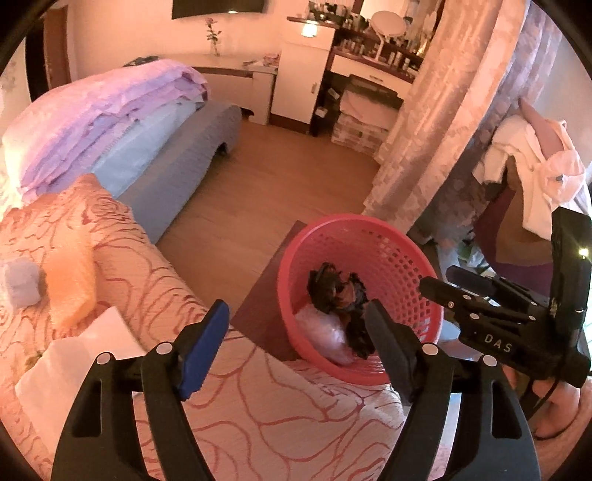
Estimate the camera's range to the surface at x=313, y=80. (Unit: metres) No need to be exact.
1.08 metres.

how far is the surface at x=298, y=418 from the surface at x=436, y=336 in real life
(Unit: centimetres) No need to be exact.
Estimated: 19 centimetres.

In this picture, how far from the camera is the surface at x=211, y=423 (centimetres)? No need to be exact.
Estimated at 11 centimetres.

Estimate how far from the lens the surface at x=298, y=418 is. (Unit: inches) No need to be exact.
5 inches from the camera.

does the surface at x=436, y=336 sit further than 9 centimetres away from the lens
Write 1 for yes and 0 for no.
1

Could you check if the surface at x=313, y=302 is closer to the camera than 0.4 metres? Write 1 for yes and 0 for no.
1

